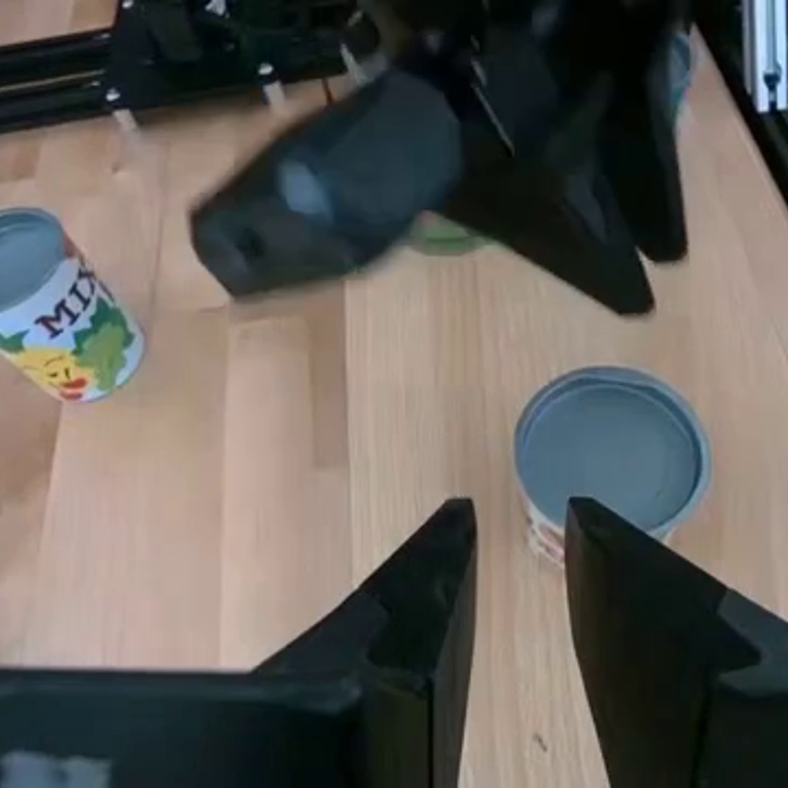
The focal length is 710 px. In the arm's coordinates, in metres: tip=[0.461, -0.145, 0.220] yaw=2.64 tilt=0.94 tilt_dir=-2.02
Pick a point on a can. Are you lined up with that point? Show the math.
Can: pixel (14, 283)
Going straight down, the gripper lands at: (514, 724)
Offset right in the picture: about -0.223 m
Offset up in the picture: about 0.182 m
Picture right, in the arm's axes = (cos(yaw), sin(yaw)) = (cos(2.64), sin(2.64)) = (-0.877, 0.481)
Picture up, in the arm's axes = (-sin(yaw), cos(yaw)) = (-0.481, -0.877)
Move = offset right * picture right + offset up * picture up = -0.223 * (-0.877, 0.481) + 0.182 * (-0.481, -0.877) = (0.108, -0.267) m
Goal = tip + move = (0.461, -0.145) + (0.108, -0.267) = (0.569, -0.412) m
Length of the move = sqrt(0.108^2 + (-0.267)^2) = 0.288 m
Lined up (within 0.02 m)? 0.288 >= 0.02, so no
